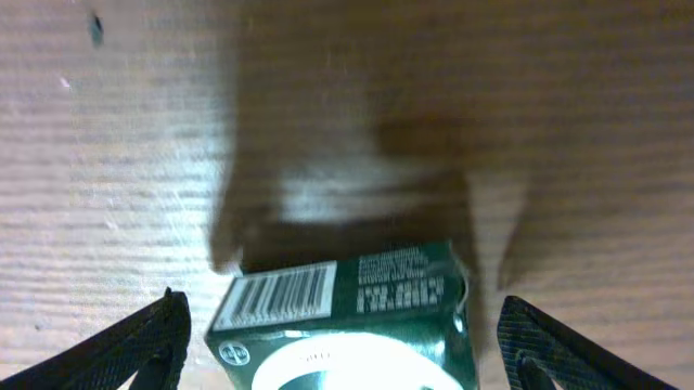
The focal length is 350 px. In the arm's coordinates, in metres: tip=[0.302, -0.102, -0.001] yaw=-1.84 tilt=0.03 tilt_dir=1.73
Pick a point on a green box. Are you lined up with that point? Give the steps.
Green box: at (347, 298)
Going straight down, the gripper lands at: (343, 322)
Offset right in the picture ≈ 0.001 m
Offset up in the picture ≈ 0.016 m
Picture right, in the arm's axes = (cos(yaw), sin(yaw)) = (cos(-1.84), sin(-1.84)) = (-0.266, -0.964)
Picture up, in the arm's axes = (-sin(yaw), cos(yaw)) = (0.964, -0.266)
Move = offset right * picture right + offset up * picture up = 0.001 * (-0.266, -0.964) + 0.016 * (0.964, -0.266) = (0.015, -0.005) m
Goal = tip + move = (0.302, -0.102) + (0.015, -0.005) = (0.317, -0.107) m
Distance to move = sqrt(0.015^2 + (-0.005)^2) = 0.016 m
Lined up (within 0.02 m)? 0.016 < 0.02, so yes
